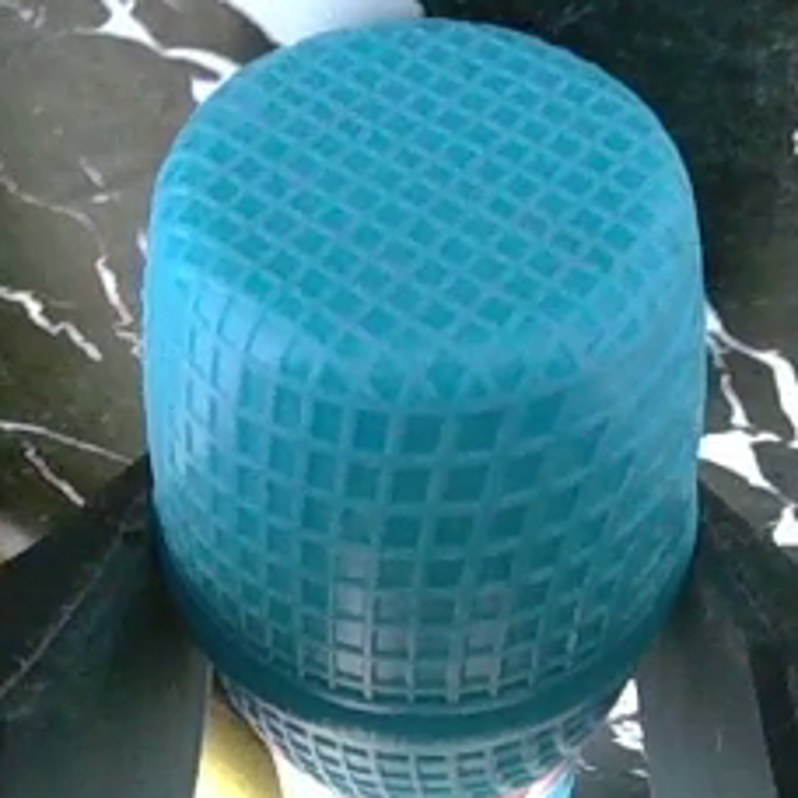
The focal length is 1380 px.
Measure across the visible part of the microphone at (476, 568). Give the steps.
True size ≈ 4.1 cm
Edges: (166, 568), (684, 568)
Apparent size = 684 − 166 = 518 px
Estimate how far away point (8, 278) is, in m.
0.14
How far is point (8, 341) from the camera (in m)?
0.15
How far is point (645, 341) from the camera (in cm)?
8.9
